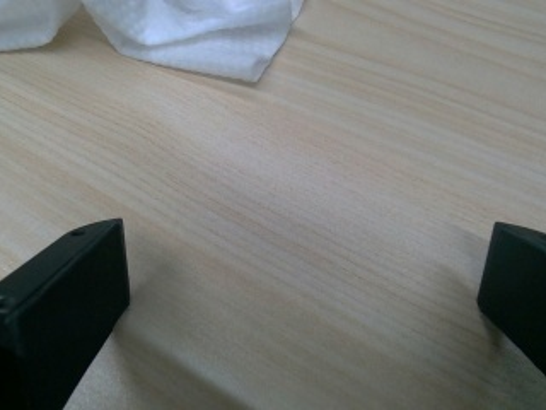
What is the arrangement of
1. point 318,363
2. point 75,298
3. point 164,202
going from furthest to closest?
point 164,202, point 318,363, point 75,298

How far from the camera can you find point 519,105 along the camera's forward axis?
0.13 m

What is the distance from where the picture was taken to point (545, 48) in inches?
5.69

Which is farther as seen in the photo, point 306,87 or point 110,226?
point 306,87

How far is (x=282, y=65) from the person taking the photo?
13.7cm

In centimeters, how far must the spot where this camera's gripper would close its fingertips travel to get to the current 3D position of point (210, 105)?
5.2

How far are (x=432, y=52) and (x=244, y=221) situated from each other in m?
0.10

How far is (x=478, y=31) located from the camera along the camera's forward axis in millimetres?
148

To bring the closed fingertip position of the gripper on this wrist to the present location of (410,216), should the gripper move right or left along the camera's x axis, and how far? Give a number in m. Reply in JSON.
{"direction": "right", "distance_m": 0.034}

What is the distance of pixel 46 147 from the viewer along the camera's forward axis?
0.387 ft

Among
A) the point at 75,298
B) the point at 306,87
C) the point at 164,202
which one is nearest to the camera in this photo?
the point at 75,298

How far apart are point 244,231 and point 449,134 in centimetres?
7.6

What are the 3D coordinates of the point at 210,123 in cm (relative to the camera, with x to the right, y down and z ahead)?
(-2.1, -2.7, 12.4)

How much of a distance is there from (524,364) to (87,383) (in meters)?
0.10

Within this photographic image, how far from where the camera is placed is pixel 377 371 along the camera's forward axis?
89 mm

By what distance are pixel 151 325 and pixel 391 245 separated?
0.223 feet

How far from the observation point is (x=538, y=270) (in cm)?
7.0

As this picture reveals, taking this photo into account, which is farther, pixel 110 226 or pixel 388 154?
pixel 388 154

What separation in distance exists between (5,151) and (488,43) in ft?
0.58

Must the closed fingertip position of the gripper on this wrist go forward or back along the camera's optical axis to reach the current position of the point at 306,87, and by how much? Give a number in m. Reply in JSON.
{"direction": "forward", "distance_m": 0.020}

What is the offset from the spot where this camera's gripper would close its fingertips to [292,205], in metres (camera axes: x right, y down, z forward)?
(-0.001, -0.006, -0.002)

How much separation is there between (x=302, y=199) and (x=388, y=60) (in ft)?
0.23

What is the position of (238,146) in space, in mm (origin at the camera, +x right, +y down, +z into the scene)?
(-11, -19, 120)

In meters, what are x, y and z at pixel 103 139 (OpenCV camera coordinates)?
(-0.056, -0.021, 0.120)

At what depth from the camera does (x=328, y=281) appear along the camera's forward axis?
0.10 m

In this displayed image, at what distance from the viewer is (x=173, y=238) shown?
10.4 centimetres
